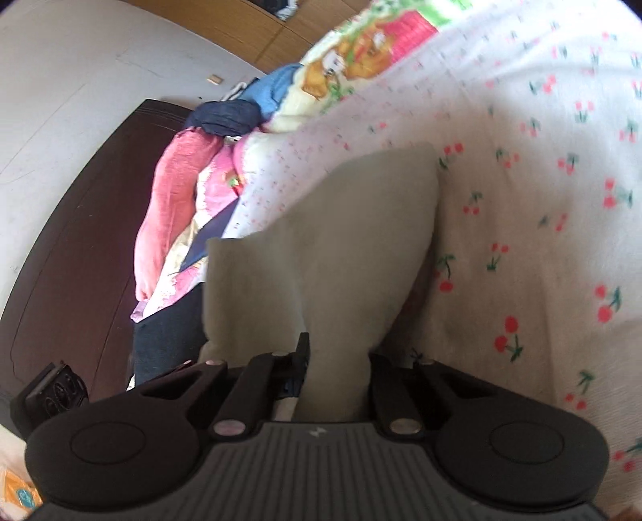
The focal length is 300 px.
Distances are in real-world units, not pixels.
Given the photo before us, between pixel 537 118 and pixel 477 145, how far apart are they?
0.131ft

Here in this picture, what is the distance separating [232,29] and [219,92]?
613 mm

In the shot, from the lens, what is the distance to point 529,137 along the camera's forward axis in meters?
0.112

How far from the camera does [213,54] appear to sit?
1.644m

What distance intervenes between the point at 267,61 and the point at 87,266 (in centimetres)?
188.8

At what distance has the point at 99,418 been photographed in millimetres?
48

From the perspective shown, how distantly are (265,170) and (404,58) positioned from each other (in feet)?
0.969

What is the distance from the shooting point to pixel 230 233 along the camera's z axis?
521mm

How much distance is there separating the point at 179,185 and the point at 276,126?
1.102 ft

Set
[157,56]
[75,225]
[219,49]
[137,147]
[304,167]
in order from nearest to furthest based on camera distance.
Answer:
[304,167] < [75,225] < [137,147] < [157,56] < [219,49]

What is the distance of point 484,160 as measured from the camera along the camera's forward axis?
131 mm

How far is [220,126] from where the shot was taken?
0.771m

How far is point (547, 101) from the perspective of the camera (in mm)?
105

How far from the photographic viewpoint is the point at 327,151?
28.4 centimetres

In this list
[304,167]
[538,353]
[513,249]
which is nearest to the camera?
[538,353]

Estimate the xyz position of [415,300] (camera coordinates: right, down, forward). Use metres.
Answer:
(0.045, 0.014, 0.132)

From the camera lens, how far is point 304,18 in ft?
4.886

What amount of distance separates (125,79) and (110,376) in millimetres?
1528

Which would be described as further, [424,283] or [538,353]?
[424,283]

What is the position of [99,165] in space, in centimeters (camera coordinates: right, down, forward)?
(-89.4, -42.7, 93.1)

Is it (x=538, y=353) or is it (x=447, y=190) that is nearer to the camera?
(x=538, y=353)

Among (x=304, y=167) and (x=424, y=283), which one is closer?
(x=424, y=283)

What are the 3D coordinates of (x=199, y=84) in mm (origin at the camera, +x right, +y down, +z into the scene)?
(-733, -1151, 1492)
